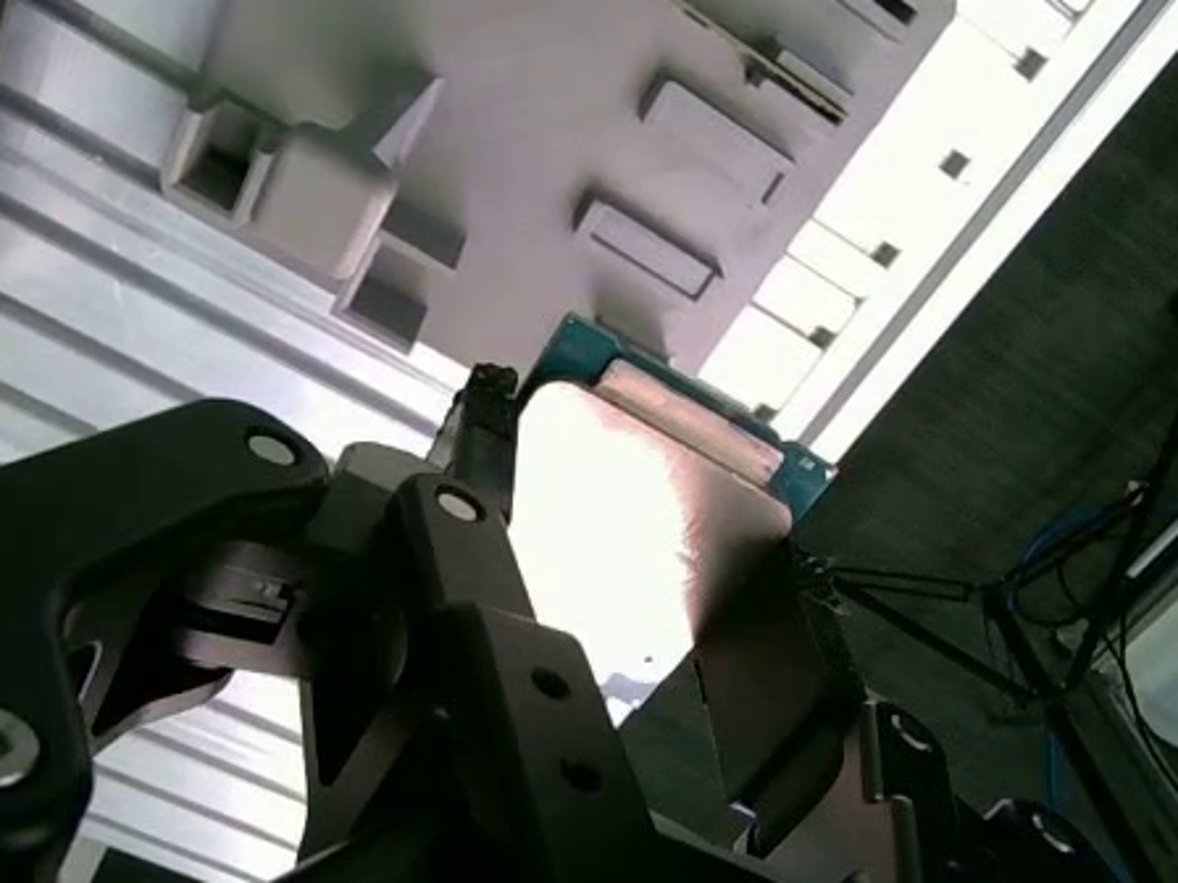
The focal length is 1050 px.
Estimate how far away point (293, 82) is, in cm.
37.1
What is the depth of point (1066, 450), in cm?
134.8
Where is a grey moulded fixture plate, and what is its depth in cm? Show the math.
Pixel: (545, 140)
Opposite edges: (164, 162), (845, 162)
Span in the image = 845 − 164 = 681 px
Physical span ≈ 23.9 cm
Depth = focal length × physical span / span in the image = 1050 × 23.9 / 681 = 36.9 cm
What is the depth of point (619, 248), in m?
0.391
